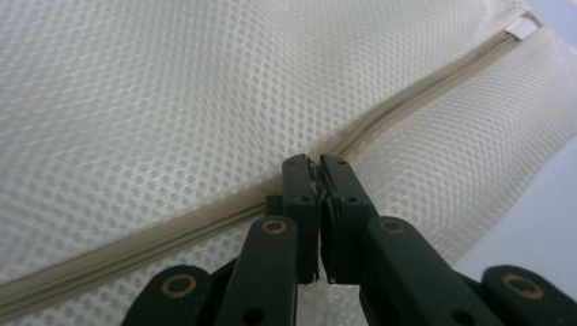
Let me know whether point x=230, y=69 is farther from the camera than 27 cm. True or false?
false
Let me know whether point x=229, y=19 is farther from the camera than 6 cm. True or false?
true
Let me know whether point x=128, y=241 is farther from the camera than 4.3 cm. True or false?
true
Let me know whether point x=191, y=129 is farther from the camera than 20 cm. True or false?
false
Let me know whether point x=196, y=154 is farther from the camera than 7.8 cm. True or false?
true
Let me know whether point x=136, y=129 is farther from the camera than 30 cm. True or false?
false
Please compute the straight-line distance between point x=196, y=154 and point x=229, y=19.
Looks like 6.5 cm.
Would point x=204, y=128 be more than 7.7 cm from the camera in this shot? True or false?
true
